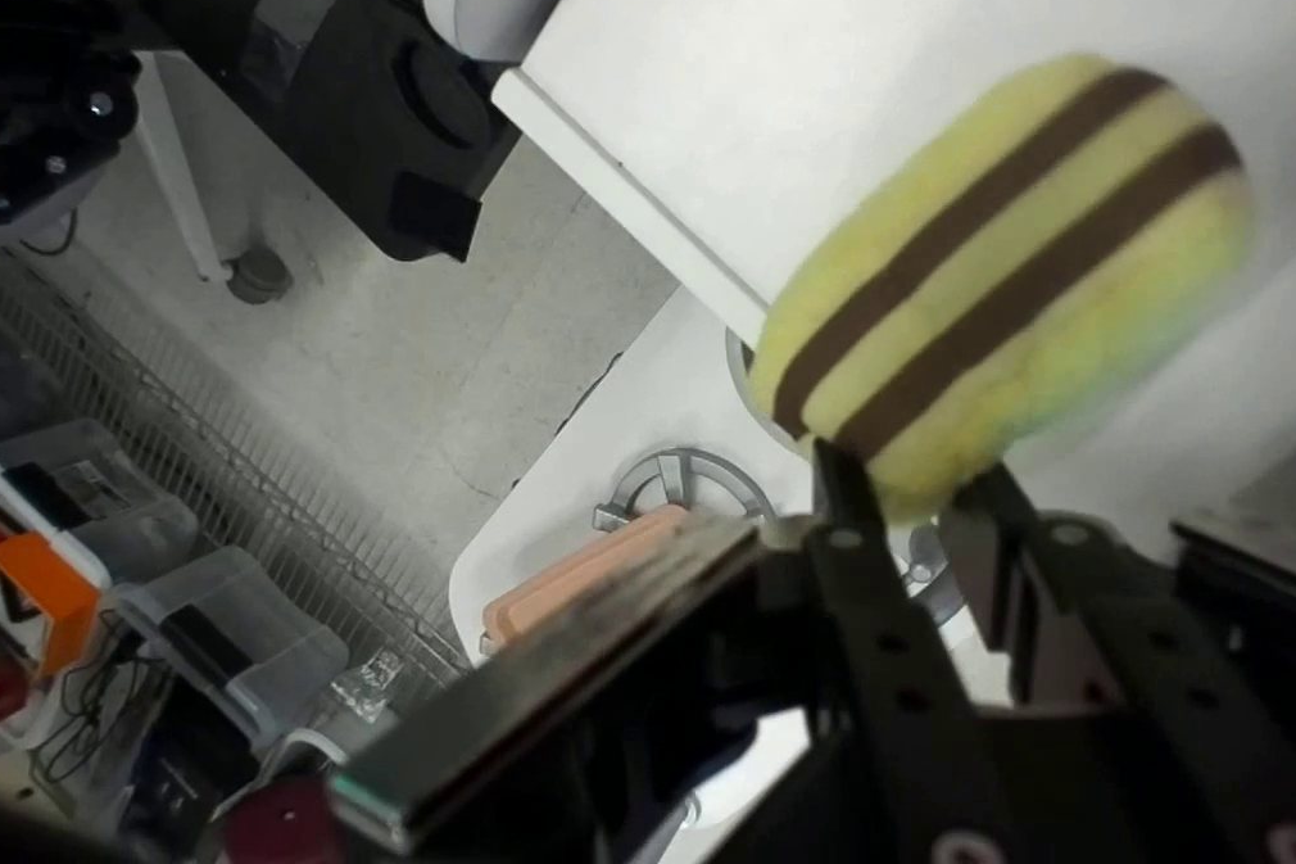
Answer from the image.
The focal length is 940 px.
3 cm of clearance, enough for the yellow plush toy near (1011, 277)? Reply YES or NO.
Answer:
NO.
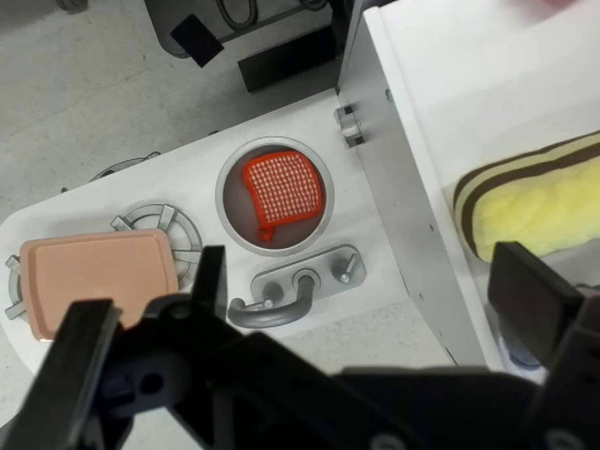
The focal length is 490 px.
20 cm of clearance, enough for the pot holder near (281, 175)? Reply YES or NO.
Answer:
YES.
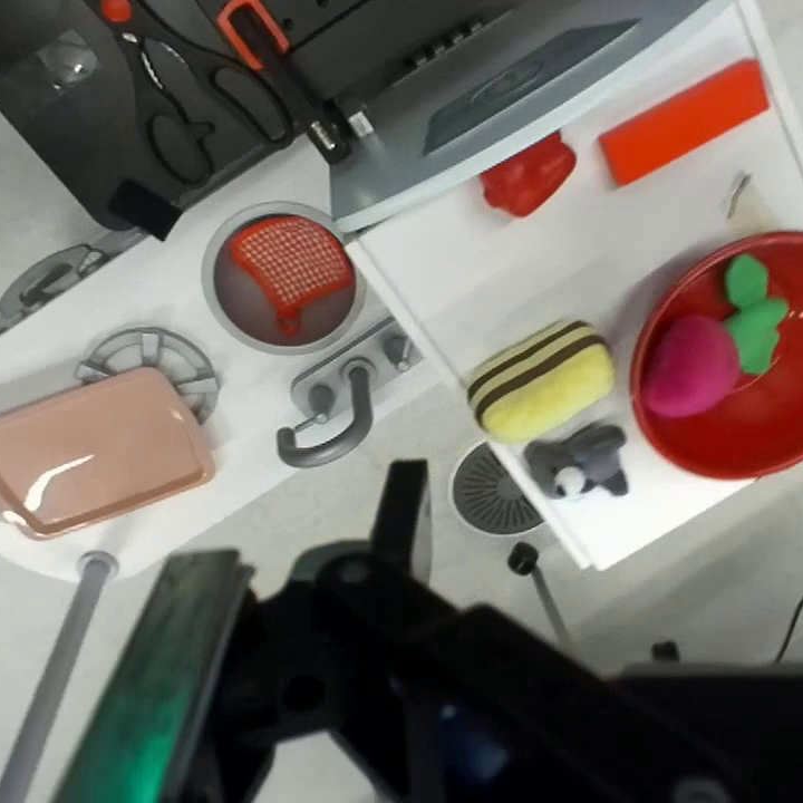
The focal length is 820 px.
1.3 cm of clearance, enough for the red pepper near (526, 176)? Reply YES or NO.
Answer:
NO.
